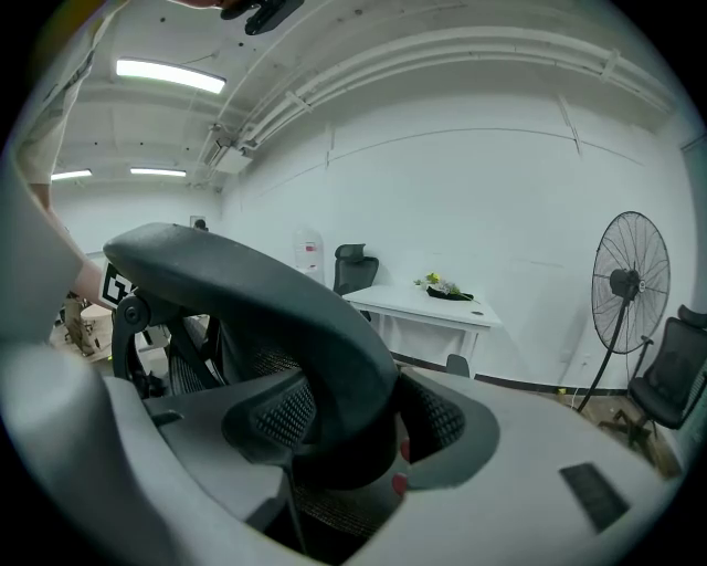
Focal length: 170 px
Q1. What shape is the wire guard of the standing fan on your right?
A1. The fan's wire guard is round.

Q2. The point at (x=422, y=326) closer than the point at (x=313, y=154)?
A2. Yes.

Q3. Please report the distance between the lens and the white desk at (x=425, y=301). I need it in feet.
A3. 3.8 feet.

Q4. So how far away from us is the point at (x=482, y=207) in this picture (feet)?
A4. 3.8 feet.

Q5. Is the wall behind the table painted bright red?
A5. No, the wall behind the table is white, not red.

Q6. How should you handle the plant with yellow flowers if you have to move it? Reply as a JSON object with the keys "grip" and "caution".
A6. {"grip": "hold it by its dark container, keeping it level", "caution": "avoid squeezing or pulling the flowers and leaves"}

